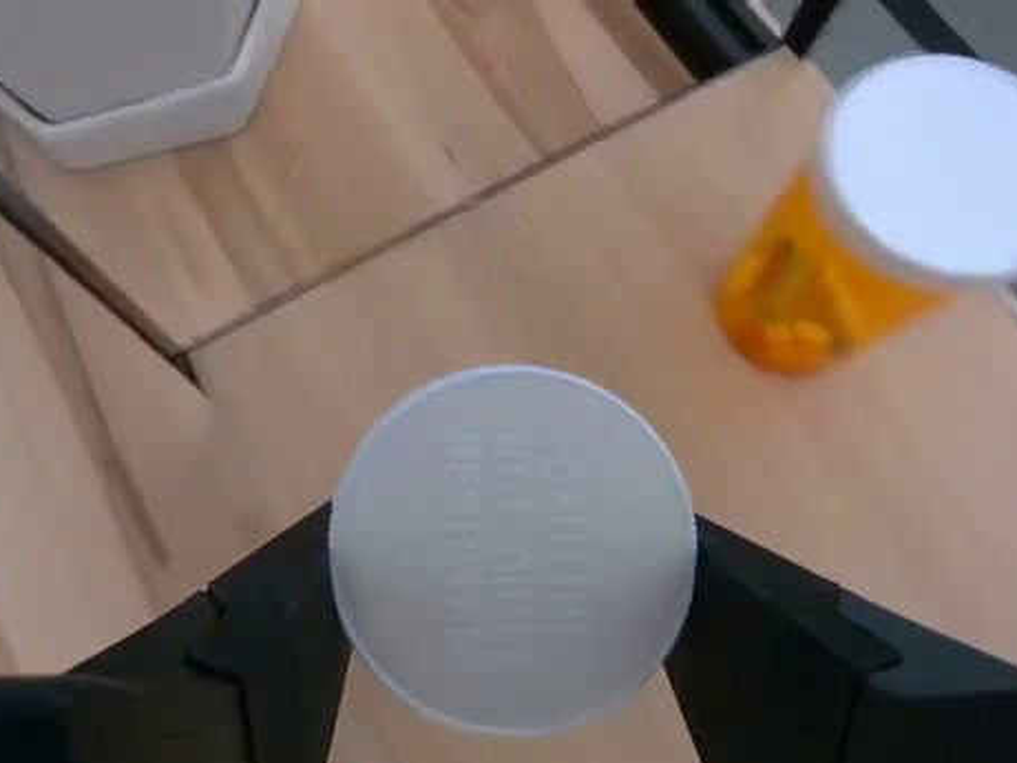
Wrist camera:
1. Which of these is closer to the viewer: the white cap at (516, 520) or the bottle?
the white cap
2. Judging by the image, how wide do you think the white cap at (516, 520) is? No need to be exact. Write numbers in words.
four centimetres
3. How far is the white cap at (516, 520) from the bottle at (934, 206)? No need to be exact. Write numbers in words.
ten centimetres
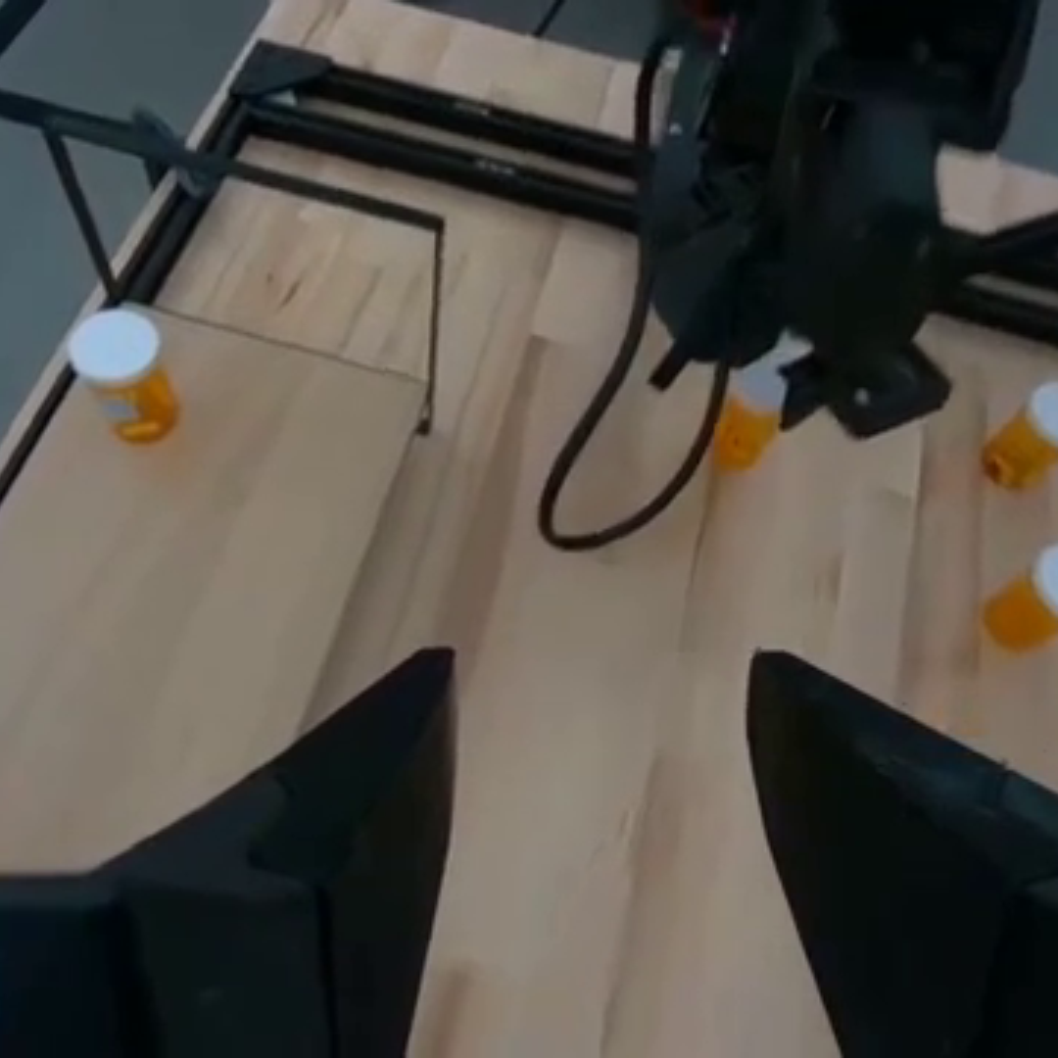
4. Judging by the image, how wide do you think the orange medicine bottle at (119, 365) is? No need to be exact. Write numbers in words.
four centimetres
